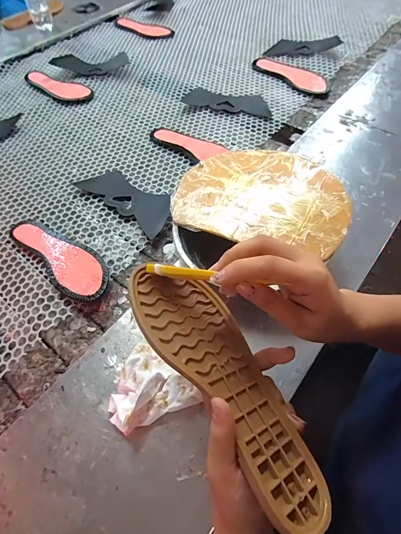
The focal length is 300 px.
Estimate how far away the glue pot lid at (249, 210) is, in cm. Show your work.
Opposite edges: (178, 183), (351, 220)
Physical size: about 25.7 cm
Apparent size = sqrt((351 - 178)^2 + (220 - 183)^2) = 177 px
Distance = focal length * physical size / apparent size = 300 * 25.7 / 177 = 43.6 cm
